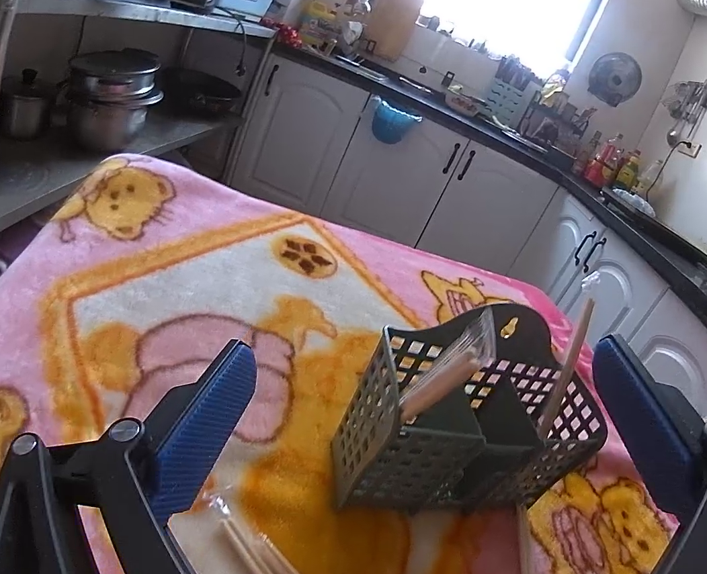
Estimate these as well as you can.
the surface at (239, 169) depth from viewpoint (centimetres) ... 160.8
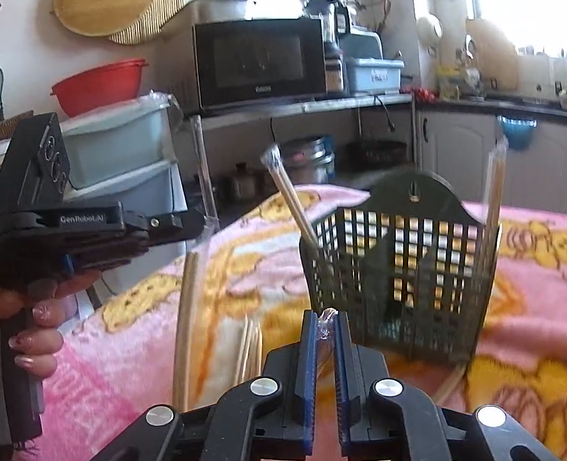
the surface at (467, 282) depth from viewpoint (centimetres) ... 22.2
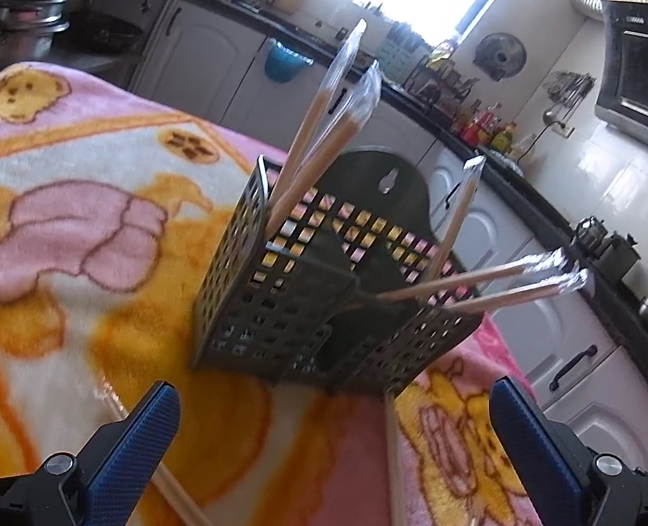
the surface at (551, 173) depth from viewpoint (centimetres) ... 155.7
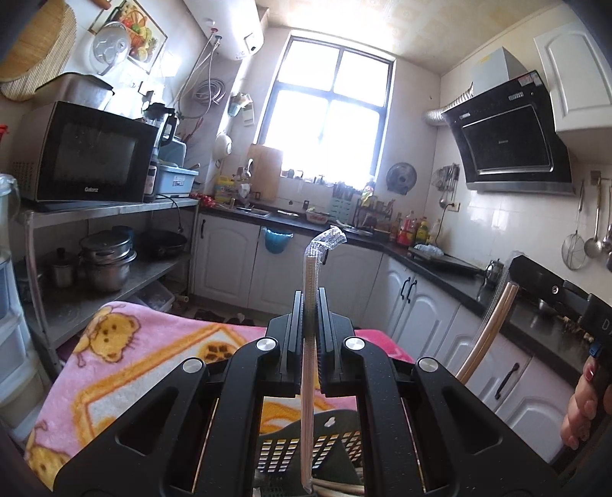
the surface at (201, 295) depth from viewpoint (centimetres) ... 153.0
